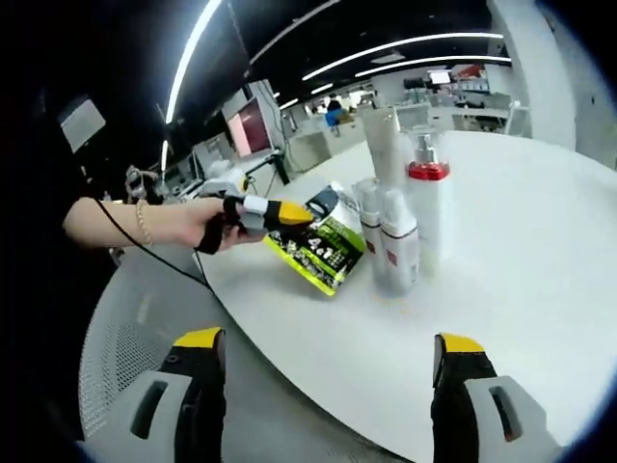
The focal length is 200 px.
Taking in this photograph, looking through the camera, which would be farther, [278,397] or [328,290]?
[328,290]

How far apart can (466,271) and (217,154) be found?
535.2 centimetres

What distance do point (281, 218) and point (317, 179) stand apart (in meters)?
0.450

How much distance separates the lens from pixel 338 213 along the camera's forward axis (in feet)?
0.976

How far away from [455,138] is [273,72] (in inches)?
208.18

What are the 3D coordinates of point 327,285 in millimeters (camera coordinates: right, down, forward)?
(8, 55, 246)

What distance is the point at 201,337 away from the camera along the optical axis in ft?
0.285

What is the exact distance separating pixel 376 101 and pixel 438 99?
2.473m

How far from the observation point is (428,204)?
0.173m

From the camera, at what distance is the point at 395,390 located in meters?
0.134

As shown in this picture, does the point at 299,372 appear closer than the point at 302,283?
Yes

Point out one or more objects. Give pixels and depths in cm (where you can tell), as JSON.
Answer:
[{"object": "tall white tube", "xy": [382, 146], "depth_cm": 18.3}, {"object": "red collar", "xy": [429, 172], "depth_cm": 15.6}, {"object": "white round table", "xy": [502, 280]}, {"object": "flat green-and-black sachet", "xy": [323, 254], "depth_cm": 26.4}]

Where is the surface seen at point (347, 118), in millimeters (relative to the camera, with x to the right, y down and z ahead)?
(417, -1894, 2715)

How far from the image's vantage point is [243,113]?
0.705 meters

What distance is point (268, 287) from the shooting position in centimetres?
30.7

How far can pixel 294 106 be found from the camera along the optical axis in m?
4.711

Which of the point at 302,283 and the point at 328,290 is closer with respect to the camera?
the point at 328,290

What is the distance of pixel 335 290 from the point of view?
0.248m
